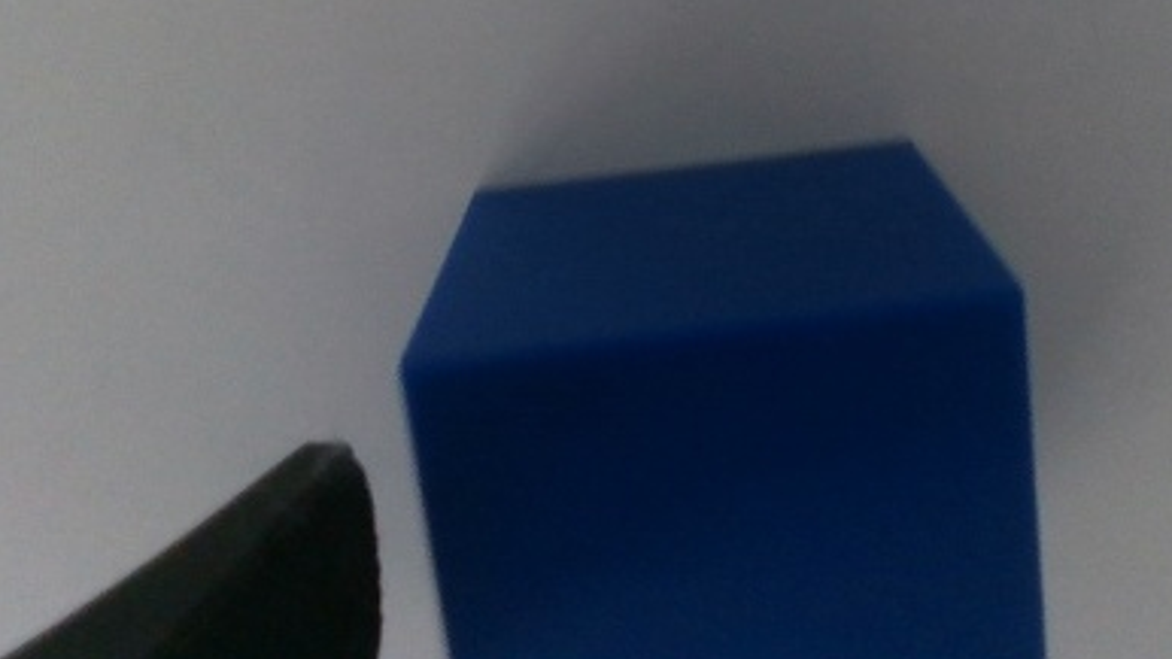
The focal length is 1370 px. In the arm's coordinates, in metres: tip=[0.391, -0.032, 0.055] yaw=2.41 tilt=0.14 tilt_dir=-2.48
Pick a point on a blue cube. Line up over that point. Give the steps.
Blue cube: at (724, 438)
Going straight down, the gripper lands at: (796, 524)
Offset right in the image: about -0.007 m
Offset up in the image: about 0.009 m
Image right, in the arm's axes = (cos(yaw), sin(yaw)) = (cos(2.41), sin(2.41)) = (-0.744, 0.668)
Image up, in the arm's axes = (-sin(yaw), cos(yaw)) = (-0.668, -0.744)
Move = offset right * image right + offset up * image up = -0.007 * (-0.744, 0.668) + 0.009 * (-0.668, -0.744) = (-0.001, -0.011) m
Goal = tip + move = (0.391, -0.032) + (-0.001, -0.011) = (0.390, -0.043) m
Length of the move = sqrt((-0.001)^2 + (-0.011)^2) = 0.011 m
Lined up before moving (within 0.02 m)? 0.011 < 0.02, so yes
